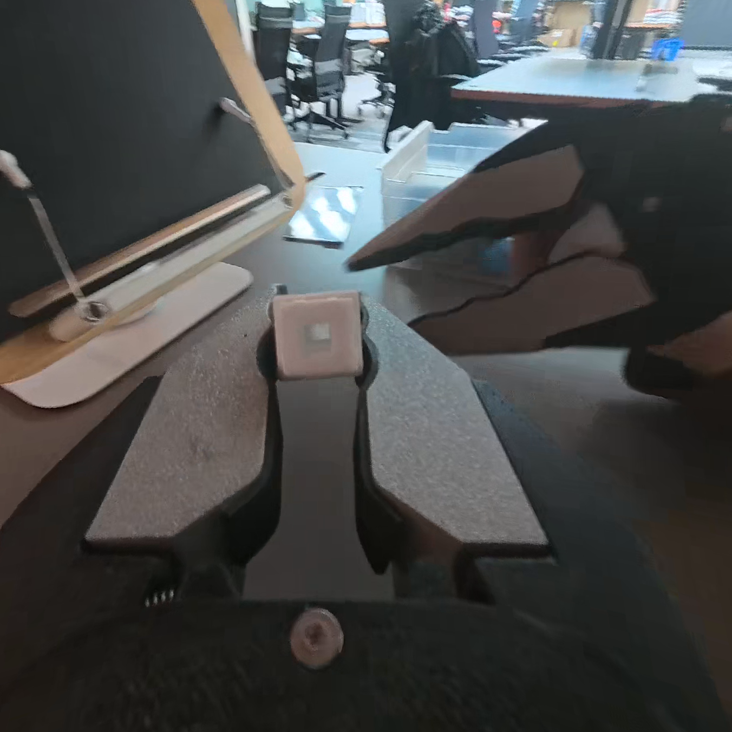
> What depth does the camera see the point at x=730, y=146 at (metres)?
Roughly 0.169 m
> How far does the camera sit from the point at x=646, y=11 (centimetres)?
Roughly 423.1 cm
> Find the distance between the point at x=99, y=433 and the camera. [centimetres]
Roughly 7.7 cm
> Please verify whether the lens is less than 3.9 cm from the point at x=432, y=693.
No
